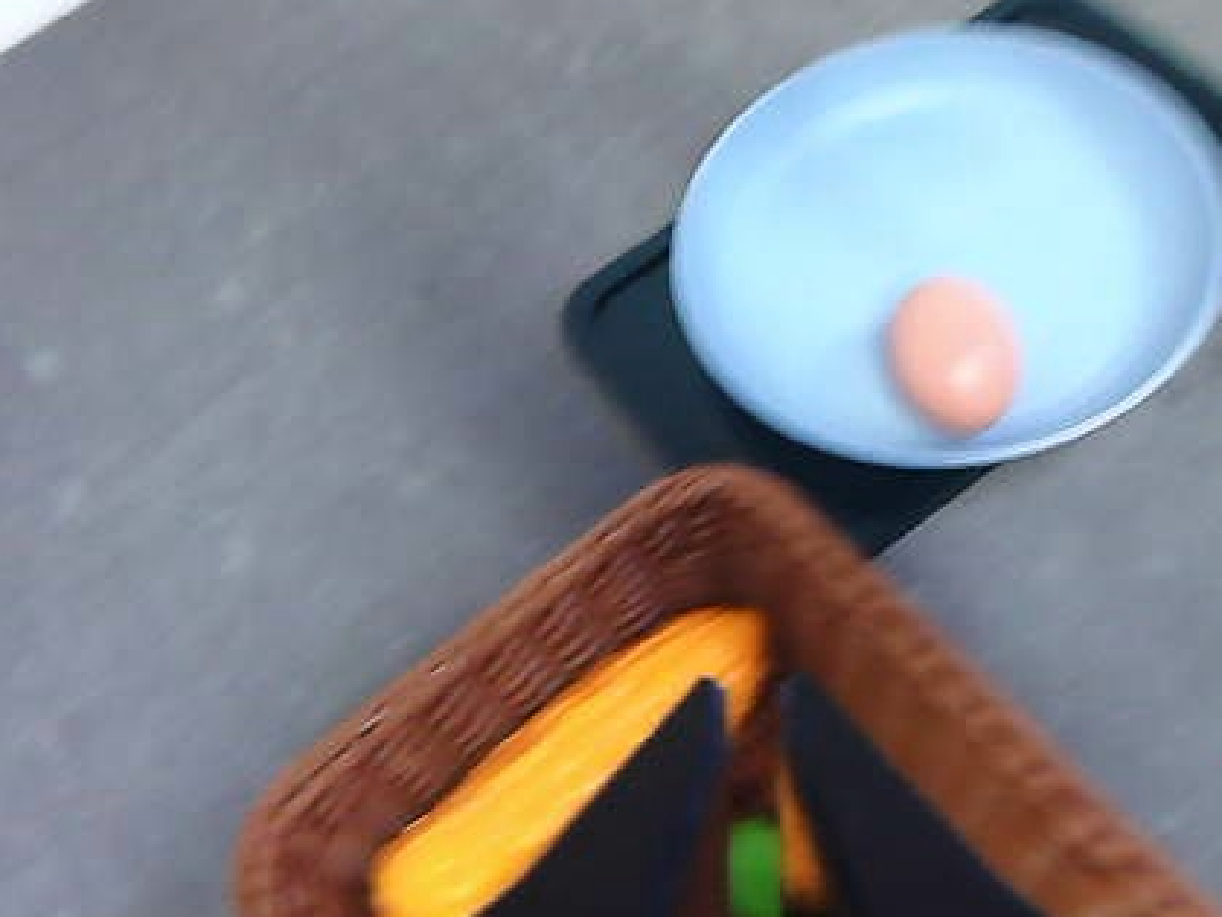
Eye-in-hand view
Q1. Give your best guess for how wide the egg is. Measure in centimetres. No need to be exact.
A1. 5 cm

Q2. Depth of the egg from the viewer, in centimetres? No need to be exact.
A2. 46 cm

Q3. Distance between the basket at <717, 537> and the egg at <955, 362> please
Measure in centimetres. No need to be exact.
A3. 11 cm

